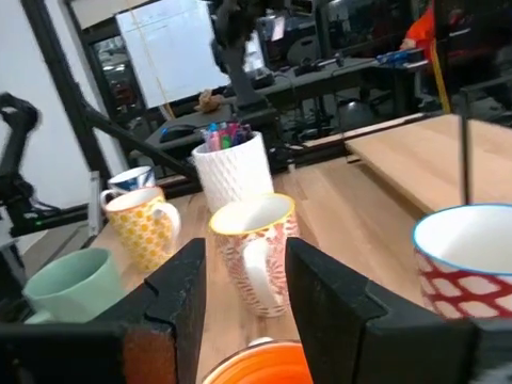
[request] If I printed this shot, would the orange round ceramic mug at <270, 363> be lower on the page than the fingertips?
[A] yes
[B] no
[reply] A
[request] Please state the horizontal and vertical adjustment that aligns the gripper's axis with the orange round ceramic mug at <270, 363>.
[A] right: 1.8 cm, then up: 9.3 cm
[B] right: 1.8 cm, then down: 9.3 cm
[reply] B
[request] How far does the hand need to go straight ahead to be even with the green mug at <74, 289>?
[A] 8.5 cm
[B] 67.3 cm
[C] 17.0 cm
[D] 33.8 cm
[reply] C
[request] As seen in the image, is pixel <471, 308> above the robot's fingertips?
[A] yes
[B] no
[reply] B
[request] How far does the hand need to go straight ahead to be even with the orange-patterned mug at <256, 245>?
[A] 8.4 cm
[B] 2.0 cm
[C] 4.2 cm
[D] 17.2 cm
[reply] D
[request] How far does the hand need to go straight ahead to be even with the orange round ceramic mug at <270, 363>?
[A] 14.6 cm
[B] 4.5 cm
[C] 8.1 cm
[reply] B
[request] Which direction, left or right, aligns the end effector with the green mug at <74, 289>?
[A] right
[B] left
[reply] B
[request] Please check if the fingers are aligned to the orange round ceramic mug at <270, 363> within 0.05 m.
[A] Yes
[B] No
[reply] B
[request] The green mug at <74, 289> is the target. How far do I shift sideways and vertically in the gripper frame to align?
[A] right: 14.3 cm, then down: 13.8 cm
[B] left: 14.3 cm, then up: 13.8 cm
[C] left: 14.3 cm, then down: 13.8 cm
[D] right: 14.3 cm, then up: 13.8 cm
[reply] C
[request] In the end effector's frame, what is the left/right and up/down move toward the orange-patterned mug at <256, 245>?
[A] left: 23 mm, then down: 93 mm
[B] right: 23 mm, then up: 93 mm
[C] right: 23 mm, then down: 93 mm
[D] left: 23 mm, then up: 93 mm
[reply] C
